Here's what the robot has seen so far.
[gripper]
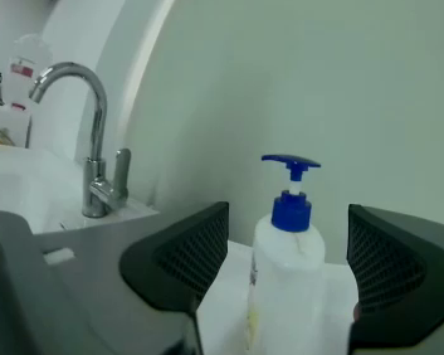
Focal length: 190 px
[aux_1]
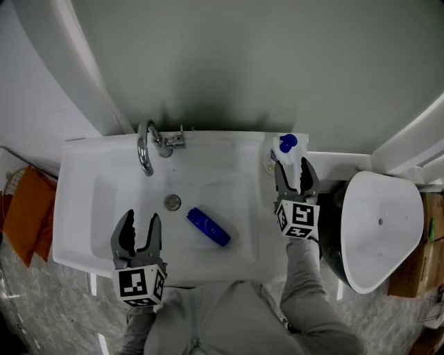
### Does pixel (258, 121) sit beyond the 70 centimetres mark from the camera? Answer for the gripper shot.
no

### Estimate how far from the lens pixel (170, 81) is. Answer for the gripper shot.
about 53.8 centimetres

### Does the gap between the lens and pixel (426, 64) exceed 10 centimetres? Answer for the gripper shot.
yes

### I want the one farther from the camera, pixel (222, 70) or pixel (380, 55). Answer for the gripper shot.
pixel (222, 70)

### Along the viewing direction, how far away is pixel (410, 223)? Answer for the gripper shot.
about 5.3 centimetres

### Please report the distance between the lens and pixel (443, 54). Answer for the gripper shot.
about 16.4 centimetres

